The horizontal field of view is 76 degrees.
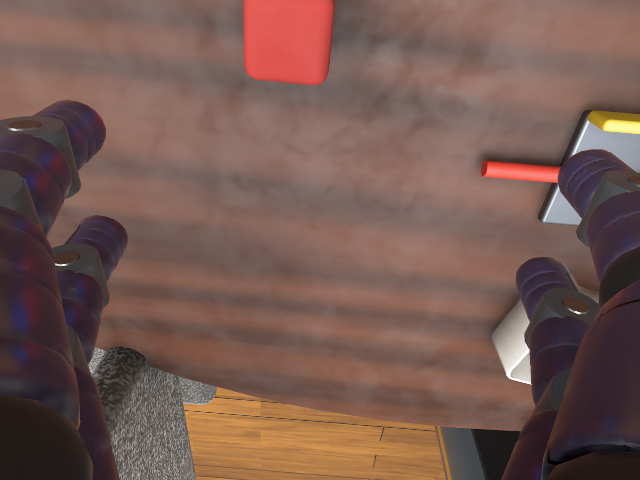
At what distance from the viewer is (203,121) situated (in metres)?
0.30

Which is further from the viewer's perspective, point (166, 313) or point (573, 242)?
point (166, 313)

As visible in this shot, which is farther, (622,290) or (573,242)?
(573,242)

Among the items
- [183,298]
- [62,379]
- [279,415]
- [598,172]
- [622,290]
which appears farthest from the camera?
[279,415]

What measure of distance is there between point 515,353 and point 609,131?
19.8cm

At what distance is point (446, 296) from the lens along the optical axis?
15.34 inches

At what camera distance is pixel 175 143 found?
1.036 ft

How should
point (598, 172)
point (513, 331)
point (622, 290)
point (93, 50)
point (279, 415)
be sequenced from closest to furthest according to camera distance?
point (622, 290), point (598, 172), point (93, 50), point (513, 331), point (279, 415)

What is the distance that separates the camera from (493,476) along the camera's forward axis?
2.972 ft

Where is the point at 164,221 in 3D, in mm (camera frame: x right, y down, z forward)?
(-135, -16, 356)

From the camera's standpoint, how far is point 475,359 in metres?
0.44

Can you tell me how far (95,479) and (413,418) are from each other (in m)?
0.48

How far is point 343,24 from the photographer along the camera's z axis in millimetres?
265

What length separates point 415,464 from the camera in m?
1.93

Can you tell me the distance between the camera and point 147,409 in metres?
0.47

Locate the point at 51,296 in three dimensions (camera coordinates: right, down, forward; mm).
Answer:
(-43, 9, 65)

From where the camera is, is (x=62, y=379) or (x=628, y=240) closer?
(x=62, y=379)

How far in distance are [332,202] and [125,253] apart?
0.651ft

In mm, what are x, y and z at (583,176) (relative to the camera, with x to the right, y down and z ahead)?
(82, -20, 127)

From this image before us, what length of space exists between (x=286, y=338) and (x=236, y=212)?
0.16m

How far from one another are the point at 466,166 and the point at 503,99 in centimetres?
5.3

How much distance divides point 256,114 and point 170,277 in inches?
7.24

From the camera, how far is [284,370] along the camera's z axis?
1.509ft
